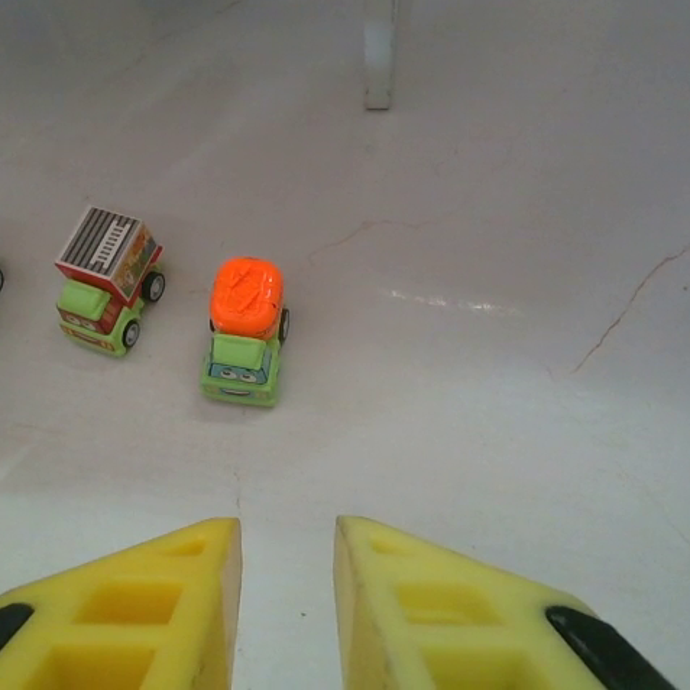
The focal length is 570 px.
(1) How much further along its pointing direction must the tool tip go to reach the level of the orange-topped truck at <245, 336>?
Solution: Approx. 11 cm
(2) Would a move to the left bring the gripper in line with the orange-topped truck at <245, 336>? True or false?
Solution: True
